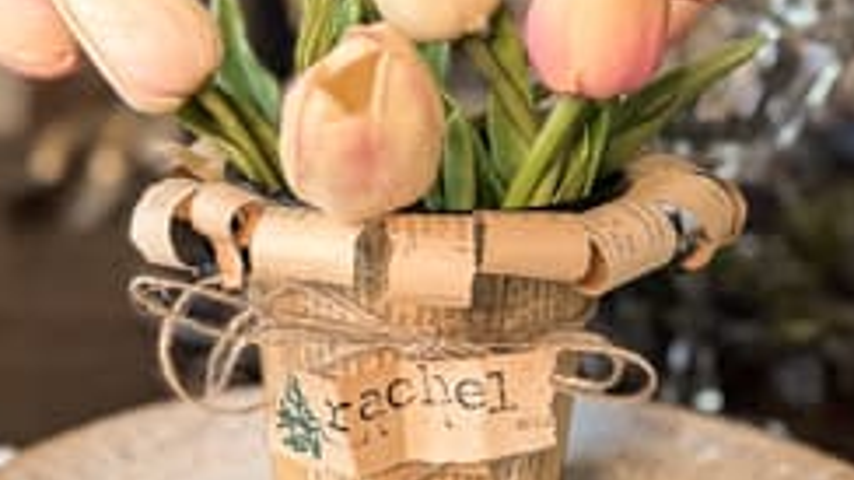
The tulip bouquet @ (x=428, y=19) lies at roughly 578 millimetres from the camera.
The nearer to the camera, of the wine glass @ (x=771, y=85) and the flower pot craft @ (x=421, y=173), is the flower pot craft.
